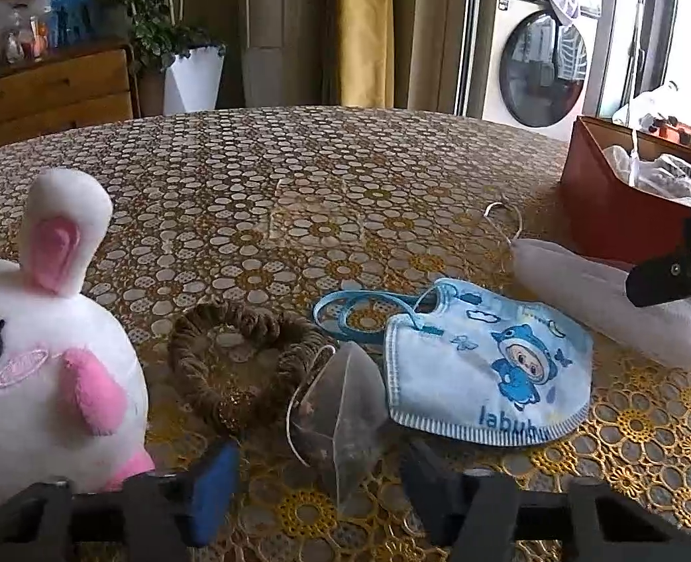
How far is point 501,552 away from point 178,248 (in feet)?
0.847

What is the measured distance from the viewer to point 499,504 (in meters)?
0.083

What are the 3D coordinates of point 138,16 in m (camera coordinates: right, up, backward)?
(-0.656, 0.883, -1.352)

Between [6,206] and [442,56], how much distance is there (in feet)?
4.584

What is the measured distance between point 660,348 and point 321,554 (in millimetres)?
187

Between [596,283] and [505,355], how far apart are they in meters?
0.085

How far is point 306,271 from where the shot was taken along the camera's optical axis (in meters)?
0.269

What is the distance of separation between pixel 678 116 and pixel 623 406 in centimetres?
250.0

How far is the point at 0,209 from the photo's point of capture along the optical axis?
1.088ft

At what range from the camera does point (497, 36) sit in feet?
4.834

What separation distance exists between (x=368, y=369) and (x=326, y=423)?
0.076 feet

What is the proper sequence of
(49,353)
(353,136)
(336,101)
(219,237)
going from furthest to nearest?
(336,101), (353,136), (219,237), (49,353)

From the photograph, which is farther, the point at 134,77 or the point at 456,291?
the point at 134,77

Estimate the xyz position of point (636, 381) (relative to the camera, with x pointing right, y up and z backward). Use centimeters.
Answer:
(14.3, -4.6, -20.9)

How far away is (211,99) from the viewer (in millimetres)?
1580

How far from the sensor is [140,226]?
0.997 feet

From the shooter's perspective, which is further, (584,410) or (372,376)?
(584,410)

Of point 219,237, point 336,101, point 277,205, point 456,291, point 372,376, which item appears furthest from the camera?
point 336,101

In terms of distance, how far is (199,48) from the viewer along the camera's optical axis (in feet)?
4.616

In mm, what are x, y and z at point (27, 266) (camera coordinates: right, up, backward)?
(-84, 6, -113)

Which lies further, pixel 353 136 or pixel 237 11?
pixel 237 11

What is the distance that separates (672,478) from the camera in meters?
0.162

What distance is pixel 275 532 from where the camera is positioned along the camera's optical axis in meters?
0.144
